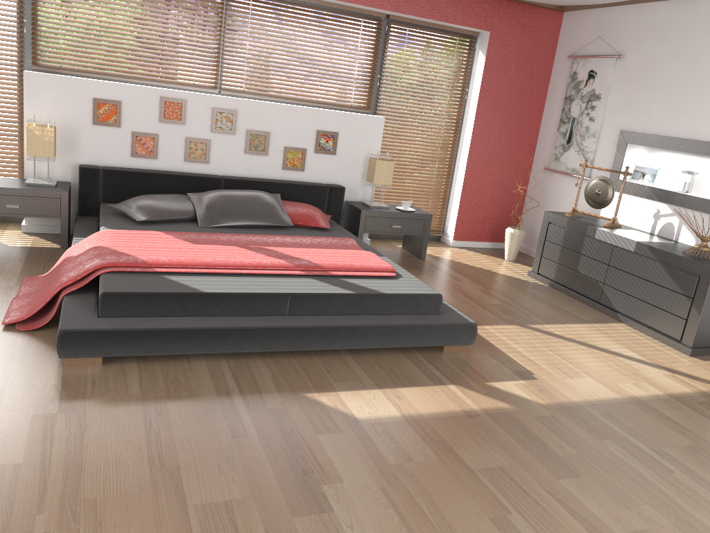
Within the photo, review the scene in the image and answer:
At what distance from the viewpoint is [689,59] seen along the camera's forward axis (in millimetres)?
4745

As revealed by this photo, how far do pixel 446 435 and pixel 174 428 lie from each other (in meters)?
1.12

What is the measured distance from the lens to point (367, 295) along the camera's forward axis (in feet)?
11.1

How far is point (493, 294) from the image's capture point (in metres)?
4.83

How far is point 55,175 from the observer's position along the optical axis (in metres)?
4.72

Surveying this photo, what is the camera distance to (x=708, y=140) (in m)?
4.59

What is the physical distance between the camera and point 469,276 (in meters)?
5.27

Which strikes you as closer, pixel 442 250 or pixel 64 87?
pixel 64 87

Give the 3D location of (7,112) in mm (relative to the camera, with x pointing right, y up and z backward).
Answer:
(-2668, 1178, -4718)

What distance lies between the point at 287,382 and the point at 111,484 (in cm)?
101

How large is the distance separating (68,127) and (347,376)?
3106 millimetres

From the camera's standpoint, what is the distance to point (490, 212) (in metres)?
6.42

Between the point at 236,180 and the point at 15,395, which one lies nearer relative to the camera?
the point at 15,395

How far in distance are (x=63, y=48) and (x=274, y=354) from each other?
3201 millimetres

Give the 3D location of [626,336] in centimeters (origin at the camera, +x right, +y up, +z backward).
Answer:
(188, -49, -426)

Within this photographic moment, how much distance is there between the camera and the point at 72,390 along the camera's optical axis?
8.47 feet

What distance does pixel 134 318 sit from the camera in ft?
9.59

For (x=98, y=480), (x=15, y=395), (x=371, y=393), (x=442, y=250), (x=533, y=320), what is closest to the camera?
(x=98, y=480)

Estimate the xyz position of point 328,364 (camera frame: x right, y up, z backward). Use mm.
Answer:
(-137, -505, -3164)

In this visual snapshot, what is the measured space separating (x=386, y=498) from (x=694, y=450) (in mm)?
1573

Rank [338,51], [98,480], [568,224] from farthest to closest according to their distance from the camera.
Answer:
[338,51], [568,224], [98,480]

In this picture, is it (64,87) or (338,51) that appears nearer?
(64,87)

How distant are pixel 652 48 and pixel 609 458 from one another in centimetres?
383
